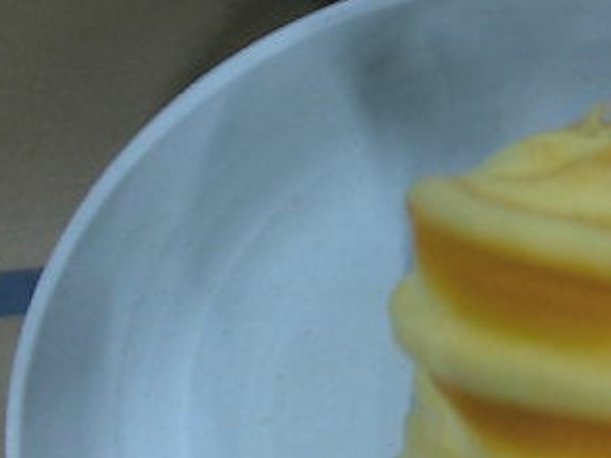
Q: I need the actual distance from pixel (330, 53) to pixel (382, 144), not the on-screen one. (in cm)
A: Somewhere around 2.7 cm.
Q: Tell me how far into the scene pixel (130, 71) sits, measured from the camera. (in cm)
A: I'd say 19.2 cm.
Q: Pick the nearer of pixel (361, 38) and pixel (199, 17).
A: That's pixel (361, 38).
